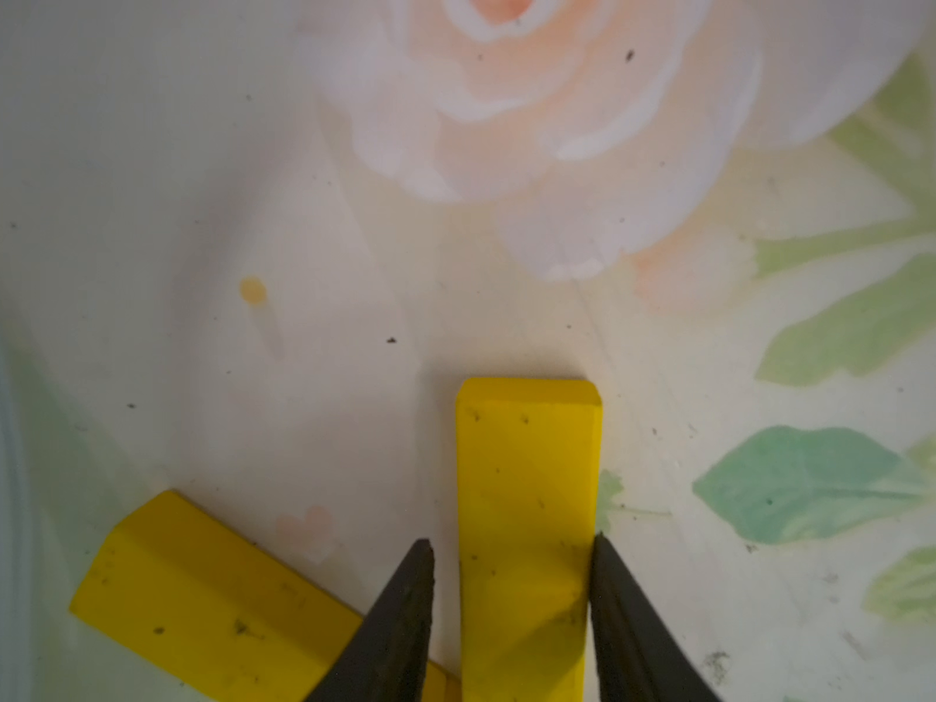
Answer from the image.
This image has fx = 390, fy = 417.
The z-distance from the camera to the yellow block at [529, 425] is 8cm.
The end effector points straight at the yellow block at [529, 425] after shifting 0cm to the right and 4cm up.
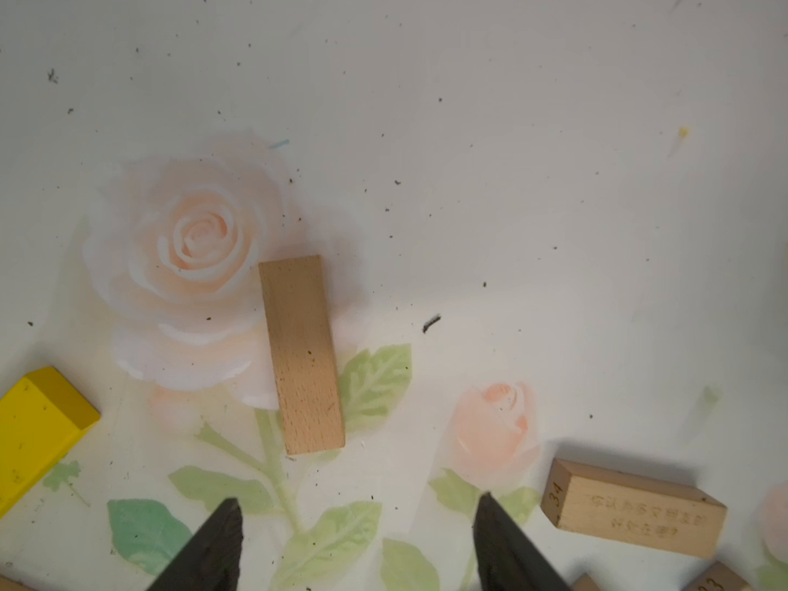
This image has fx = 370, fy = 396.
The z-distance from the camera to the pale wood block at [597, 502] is 16cm.
